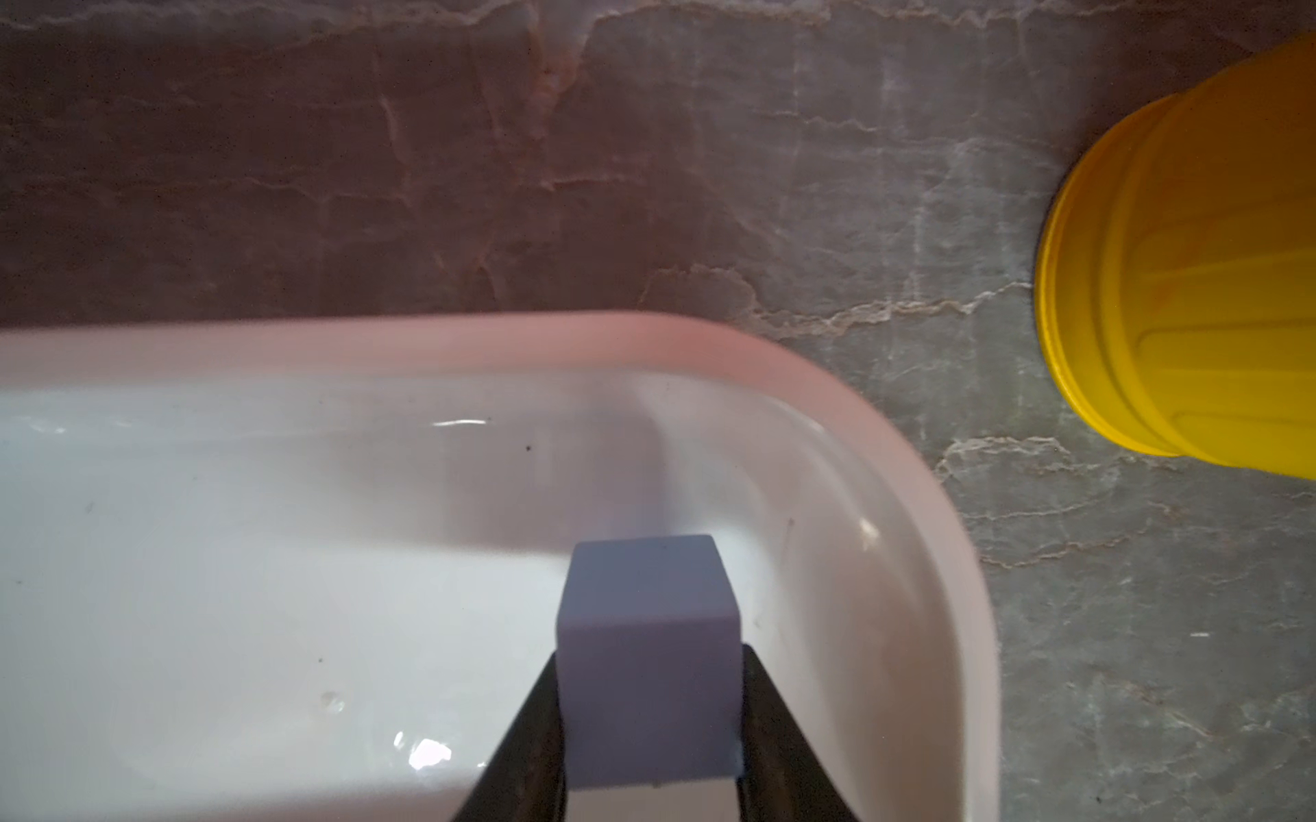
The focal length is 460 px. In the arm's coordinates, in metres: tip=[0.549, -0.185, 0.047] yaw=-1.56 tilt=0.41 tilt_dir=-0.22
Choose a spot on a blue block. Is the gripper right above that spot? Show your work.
Blue block: pixel (651, 663)
Where the gripper would land: (653, 668)
Error right in the image ≈ -0.002 m
Error up in the image ≈ 0.012 m
Image right, in the arm's axes = (cos(yaw), sin(yaw)) = (cos(-1.56), sin(-1.56)) = (0.011, -1.000)
Image up, in the arm's axes = (-sin(yaw), cos(yaw)) = (1.000, 0.011)
Move = error right × image right + error up × image up = -0.002 × (0.011, -1.000) + 0.012 × (1.000, 0.011) = (0.012, 0.002) m
Target = tip + move = (0.549, -0.185) + (0.012, 0.002) = (0.561, -0.183) m
Length of the move = √(0.012² + 0.002²) = 0.012 m
Lined up (within 0.02 m)? 0.012 < 0.02, so yes
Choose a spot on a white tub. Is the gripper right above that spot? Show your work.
White tub: pixel (299, 509)
Where the gripper would land: (653, 668)
Error right in the image ≈ -0.082 m
Error up in the image ≈ 0.027 m
Image right, in the arm's axes = (cos(yaw), sin(yaw)) = (cos(-1.56), sin(-1.56)) = (0.011, -1.000)
Image up, in the arm's axes = (-sin(yaw), cos(yaw)) = (1.000, 0.011)
Move = error right × image right + error up × image up = -0.082 × (0.011, -1.000) + 0.027 × (1.000, 0.011) = (0.026, 0.082) m
Target = tip + move = (0.549, -0.185) + (0.026, 0.082) = (0.575, -0.103) m
Length of the move = √(0.026² + 0.082²) = 0.086 m
Lined up (within 0.02 m)? 0.086 ≥ 0.02, so no
